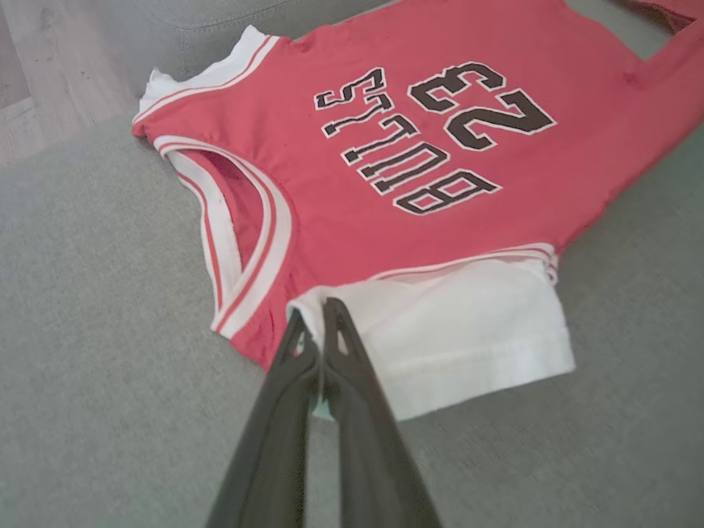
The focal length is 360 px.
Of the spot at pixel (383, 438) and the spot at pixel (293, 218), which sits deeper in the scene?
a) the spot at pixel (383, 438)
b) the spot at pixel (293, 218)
b
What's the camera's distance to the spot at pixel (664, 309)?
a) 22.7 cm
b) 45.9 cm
a
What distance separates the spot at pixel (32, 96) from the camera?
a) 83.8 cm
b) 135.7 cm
a
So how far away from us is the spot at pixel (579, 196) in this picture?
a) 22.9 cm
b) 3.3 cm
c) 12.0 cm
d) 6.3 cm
a
